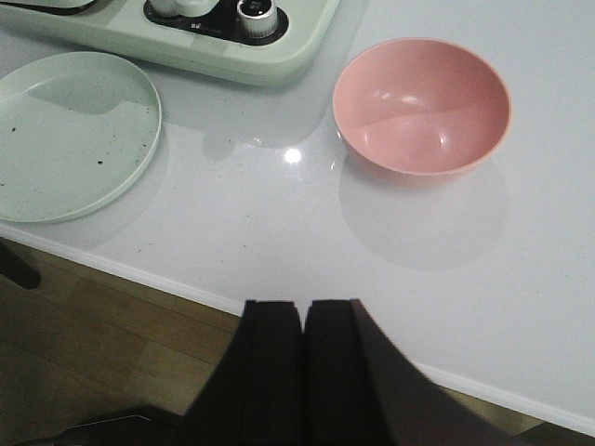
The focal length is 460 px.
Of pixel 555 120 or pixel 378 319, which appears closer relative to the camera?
pixel 378 319

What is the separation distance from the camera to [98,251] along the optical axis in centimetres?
37.3

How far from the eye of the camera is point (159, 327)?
116.4 cm

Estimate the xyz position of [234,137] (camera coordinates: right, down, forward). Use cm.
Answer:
(-5.5, -6.9, 41.9)

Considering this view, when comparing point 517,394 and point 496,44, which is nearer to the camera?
point 517,394

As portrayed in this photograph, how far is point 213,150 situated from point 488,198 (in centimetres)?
23.8

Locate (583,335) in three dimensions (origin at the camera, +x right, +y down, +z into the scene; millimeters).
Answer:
(201, 86, 322)

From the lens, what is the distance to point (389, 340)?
0.301 ft

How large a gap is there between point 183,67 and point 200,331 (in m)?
0.861

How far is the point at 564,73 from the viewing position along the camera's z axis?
16.96 inches

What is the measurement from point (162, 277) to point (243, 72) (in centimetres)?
18.4

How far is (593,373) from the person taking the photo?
12.20 inches

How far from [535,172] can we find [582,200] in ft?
0.132

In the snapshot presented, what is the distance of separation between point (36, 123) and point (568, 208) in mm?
471

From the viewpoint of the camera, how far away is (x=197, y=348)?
3.723 feet

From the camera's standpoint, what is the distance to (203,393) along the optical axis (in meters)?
0.079

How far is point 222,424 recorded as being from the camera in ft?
0.234

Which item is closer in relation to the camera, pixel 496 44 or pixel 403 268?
pixel 403 268

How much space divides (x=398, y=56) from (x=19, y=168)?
0.343 meters

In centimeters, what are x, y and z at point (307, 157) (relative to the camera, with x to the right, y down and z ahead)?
(1.1, -4.9, 40.5)

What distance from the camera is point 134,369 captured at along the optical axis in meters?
1.125

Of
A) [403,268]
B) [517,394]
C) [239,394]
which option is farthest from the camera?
[403,268]

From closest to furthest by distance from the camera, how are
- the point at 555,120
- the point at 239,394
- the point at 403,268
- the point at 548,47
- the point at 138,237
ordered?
the point at 239,394 < the point at 403,268 < the point at 138,237 < the point at 555,120 < the point at 548,47
